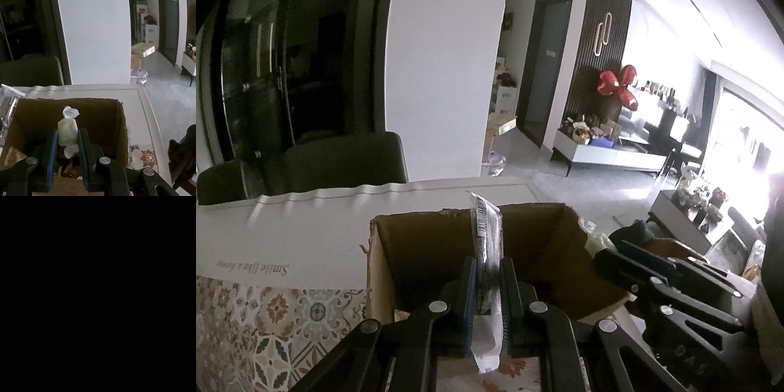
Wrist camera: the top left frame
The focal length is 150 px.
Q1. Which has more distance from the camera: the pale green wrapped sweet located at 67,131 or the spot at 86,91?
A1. spot at 86,91

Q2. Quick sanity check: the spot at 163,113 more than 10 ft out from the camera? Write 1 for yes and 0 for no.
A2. 0

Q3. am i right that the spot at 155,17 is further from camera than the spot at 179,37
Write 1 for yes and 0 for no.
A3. 1

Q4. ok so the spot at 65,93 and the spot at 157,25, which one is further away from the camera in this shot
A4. spot at 157,25

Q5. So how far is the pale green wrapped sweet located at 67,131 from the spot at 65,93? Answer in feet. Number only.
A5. 1.5

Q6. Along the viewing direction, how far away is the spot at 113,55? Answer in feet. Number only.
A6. 4.3

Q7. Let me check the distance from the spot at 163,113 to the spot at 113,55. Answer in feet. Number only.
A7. 2.7

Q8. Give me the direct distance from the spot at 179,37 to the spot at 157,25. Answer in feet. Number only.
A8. 3.5

